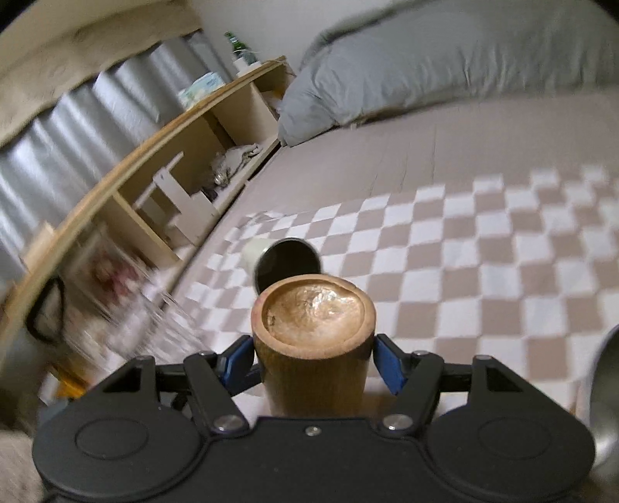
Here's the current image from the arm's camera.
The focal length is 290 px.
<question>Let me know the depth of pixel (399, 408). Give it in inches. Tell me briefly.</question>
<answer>2.5 in or so.</answer>
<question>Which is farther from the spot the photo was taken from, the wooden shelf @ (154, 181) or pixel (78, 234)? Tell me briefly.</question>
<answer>The wooden shelf @ (154, 181) is the farther one.</answer>
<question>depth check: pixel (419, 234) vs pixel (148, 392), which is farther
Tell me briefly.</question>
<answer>Pixel (419, 234), I'd say.</answer>
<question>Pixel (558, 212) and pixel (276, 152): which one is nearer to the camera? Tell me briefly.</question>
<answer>That would be pixel (558, 212).</answer>
